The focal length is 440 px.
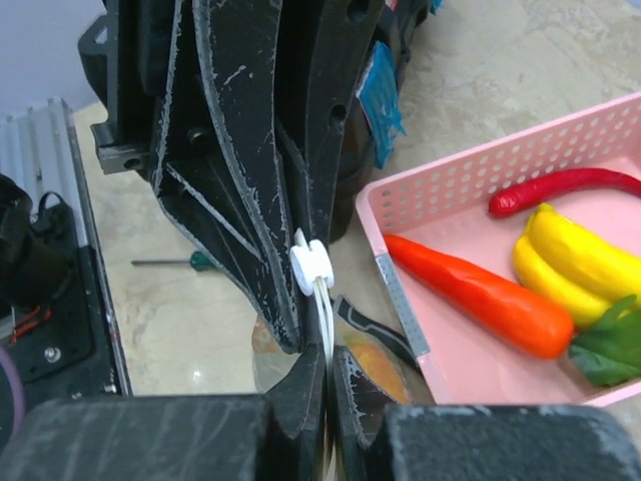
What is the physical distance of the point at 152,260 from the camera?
46.3cm

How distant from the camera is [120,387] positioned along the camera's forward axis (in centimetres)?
40.0

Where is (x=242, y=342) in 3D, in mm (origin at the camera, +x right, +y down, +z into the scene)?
(-71, 93, 400)

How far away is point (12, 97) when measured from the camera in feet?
1.957

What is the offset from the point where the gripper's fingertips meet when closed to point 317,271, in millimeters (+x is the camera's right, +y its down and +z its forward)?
(-4, -28, -10)

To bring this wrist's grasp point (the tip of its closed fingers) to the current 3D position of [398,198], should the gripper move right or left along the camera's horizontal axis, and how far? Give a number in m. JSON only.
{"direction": "right", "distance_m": 0.065}

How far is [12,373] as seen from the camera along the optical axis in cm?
37.0

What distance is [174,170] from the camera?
0.500ft

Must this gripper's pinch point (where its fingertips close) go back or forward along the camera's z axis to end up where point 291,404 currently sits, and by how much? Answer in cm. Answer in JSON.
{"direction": "back", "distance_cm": 5.9}

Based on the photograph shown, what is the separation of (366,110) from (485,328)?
0.206 meters

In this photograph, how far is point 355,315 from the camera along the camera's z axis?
382 millimetres

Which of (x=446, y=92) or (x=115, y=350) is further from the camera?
(x=446, y=92)

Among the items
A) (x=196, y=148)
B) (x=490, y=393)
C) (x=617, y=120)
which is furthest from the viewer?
(x=617, y=120)

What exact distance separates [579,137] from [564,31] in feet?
0.761

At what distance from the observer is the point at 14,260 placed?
0.375m

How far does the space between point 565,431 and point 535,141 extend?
388 mm

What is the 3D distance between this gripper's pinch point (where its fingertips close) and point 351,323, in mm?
236

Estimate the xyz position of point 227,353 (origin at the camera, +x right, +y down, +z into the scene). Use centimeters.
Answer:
(-8.4, 10.3, 39.8)

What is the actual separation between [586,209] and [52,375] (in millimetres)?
526

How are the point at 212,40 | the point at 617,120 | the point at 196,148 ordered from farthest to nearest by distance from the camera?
the point at 617,120 > the point at 196,148 > the point at 212,40

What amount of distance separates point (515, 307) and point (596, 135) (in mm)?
187

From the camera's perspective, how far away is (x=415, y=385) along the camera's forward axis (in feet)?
1.151

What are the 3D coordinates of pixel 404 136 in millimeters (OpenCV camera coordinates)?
(94, -116, 486)

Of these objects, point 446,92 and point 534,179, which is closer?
point 534,179

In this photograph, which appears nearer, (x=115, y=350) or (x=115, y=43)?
(x=115, y=43)

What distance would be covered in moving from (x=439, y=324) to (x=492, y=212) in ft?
0.391

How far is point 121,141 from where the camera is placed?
15.6cm
